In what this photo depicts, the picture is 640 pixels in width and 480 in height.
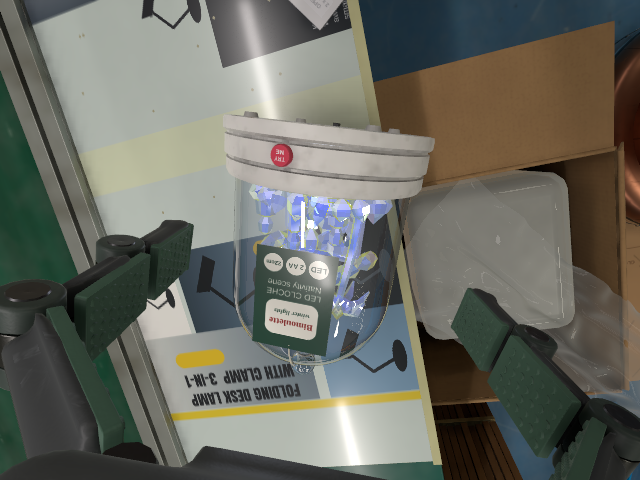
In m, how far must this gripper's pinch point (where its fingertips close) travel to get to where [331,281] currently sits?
0.038

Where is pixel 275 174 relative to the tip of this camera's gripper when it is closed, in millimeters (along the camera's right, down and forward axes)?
(-30, -56, 22)

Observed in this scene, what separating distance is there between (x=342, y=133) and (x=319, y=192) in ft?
0.112

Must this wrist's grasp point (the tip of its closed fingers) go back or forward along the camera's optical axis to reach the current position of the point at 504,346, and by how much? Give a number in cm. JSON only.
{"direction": "back", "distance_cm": 2.5}

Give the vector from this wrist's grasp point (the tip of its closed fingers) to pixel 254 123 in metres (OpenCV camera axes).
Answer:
(-0.041, -0.084, 0.018)

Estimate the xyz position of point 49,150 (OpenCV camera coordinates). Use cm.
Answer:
(-29.1, -9.6, 36.0)

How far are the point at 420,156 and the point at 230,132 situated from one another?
0.121 m

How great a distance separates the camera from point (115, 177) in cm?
36.4

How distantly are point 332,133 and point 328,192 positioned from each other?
32 millimetres

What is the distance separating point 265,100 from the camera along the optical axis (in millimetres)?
322

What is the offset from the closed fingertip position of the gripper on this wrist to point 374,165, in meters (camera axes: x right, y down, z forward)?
(0.026, -0.060, 0.017)

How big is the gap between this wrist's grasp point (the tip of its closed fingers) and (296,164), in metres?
0.065

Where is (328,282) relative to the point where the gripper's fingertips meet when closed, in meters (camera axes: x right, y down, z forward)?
(0.001, 0.007, 0.038)

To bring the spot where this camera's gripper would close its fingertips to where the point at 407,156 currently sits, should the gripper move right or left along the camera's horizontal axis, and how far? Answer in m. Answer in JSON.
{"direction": "right", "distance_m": 0.047}

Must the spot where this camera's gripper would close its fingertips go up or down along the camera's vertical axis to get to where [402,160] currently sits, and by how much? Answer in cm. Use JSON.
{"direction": "up", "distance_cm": 6.5}

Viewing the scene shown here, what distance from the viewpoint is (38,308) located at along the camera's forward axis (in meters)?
0.083

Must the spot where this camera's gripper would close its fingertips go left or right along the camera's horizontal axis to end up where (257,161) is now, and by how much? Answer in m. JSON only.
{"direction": "left", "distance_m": 0.040}

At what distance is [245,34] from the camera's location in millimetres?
311

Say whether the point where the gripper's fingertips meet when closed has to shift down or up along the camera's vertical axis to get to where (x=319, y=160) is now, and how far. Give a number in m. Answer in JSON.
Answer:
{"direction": "up", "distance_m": 0.062}

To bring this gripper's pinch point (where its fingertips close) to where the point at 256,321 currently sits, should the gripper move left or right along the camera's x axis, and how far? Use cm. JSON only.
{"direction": "left", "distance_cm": 4.7}
